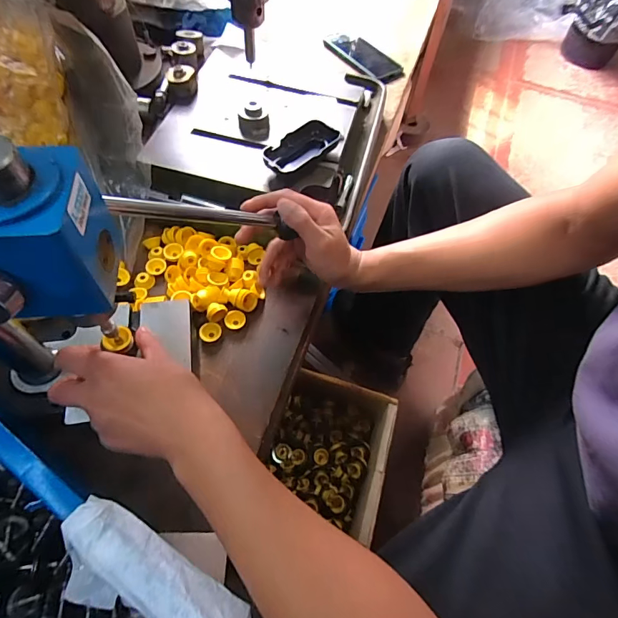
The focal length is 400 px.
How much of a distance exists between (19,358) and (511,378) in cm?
52.6

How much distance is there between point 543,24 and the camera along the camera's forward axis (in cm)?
165.2

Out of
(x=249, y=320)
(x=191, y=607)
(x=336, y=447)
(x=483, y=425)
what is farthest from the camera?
(x=336, y=447)

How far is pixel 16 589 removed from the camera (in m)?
0.313

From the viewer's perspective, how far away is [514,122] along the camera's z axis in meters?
1.385

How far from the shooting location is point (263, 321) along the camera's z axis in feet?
1.589

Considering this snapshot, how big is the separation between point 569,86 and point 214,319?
5.774 feet

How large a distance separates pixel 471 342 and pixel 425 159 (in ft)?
0.808

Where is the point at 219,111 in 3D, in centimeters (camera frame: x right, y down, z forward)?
(-12.8, -28.0, 56.8)

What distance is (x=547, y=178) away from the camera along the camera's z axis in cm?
121.2

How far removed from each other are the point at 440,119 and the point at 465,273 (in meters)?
1.091

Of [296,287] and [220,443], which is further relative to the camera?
[296,287]

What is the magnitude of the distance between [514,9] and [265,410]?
2.020 metres

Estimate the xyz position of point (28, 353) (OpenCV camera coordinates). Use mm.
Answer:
(-259, 41, 369)

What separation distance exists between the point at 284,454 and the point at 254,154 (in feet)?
1.584

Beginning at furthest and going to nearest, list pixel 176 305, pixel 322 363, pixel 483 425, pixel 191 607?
pixel 322 363, pixel 483 425, pixel 176 305, pixel 191 607

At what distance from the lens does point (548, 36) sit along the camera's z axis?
1.644 m

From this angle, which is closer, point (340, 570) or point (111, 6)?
point (340, 570)

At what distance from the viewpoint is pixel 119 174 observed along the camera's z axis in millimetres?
523

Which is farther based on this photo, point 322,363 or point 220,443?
point 322,363

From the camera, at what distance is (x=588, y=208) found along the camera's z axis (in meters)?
0.362

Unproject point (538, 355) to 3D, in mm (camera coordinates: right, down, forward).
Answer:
(279, 57, 487)

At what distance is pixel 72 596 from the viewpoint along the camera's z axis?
0.947 ft
